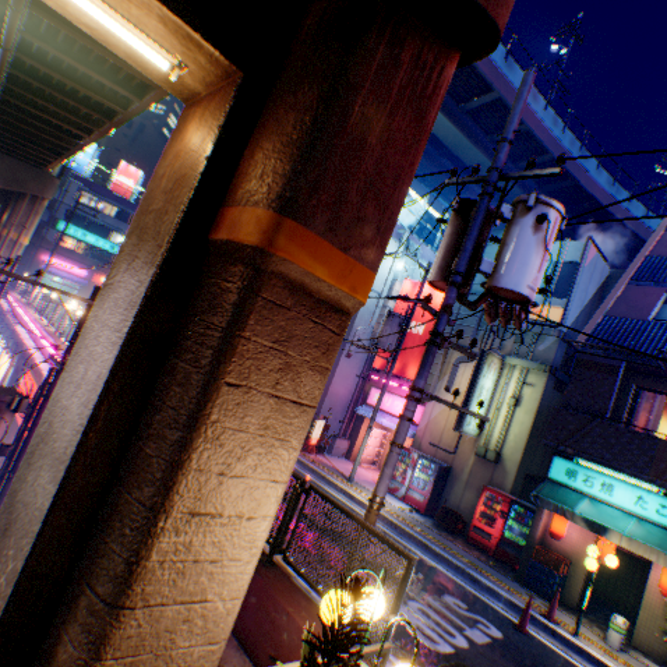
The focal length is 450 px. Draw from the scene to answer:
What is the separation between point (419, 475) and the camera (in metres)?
18.3

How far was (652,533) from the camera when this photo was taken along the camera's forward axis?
439 inches

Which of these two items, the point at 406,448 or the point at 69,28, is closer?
the point at 69,28

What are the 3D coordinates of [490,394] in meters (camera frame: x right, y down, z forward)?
(6.40, 2.45, 17.63)

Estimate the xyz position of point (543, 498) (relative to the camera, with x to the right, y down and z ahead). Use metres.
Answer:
(6.30, 4.94, 12.90)

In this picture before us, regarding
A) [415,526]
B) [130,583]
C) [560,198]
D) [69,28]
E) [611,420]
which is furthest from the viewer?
[560,198]

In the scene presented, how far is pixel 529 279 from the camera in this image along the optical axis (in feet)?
21.9

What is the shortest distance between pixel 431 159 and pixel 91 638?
38.9 metres

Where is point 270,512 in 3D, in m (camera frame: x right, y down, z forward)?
(-0.61, 1.77, 4.50)

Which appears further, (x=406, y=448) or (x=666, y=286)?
(x=406, y=448)

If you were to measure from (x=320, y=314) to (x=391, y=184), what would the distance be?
5.06 ft

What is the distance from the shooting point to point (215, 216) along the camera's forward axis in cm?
448

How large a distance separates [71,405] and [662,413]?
14.8 metres

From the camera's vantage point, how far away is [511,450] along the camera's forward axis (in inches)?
656

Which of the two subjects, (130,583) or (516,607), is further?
(516,607)

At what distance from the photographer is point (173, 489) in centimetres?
386

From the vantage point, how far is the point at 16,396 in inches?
398

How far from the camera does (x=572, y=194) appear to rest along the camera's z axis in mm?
35610

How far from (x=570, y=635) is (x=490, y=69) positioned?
29612mm

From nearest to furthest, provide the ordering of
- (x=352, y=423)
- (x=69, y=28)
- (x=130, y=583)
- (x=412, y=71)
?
(x=130, y=583) → (x=412, y=71) → (x=69, y=28) → (x=352, y=423)

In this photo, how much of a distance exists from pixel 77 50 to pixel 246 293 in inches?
486

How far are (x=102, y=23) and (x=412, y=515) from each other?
16.7m

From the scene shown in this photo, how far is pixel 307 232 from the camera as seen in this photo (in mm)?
4070
